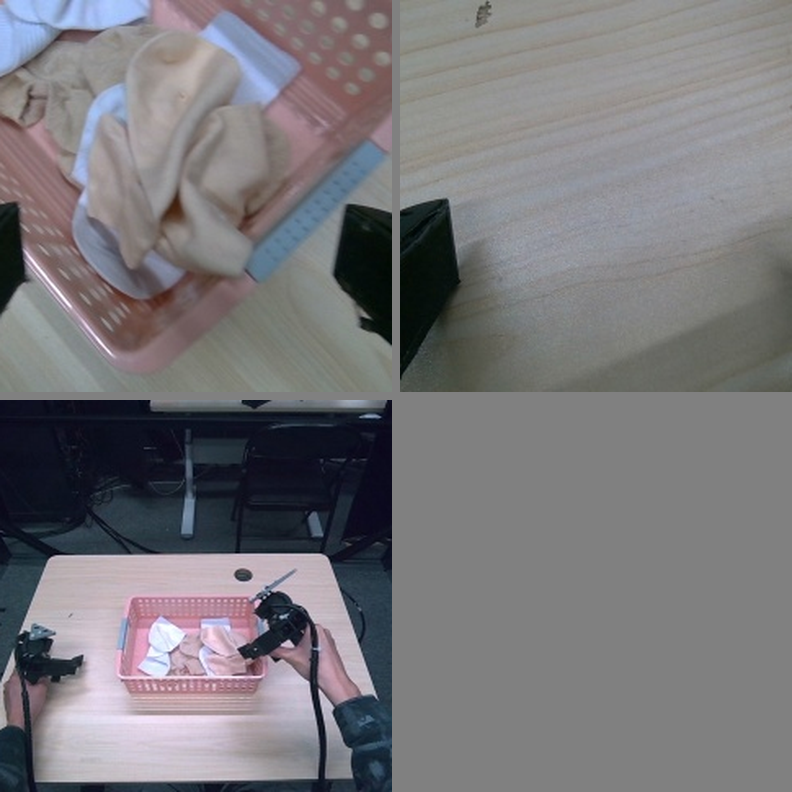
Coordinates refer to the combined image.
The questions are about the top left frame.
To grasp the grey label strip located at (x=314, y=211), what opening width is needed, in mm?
11 mm
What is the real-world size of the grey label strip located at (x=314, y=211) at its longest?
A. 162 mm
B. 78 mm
B
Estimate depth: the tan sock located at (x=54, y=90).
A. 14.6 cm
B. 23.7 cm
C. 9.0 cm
B
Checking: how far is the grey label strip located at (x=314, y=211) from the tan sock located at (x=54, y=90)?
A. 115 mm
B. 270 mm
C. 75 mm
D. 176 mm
D
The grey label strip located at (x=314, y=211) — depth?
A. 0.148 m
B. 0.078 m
A
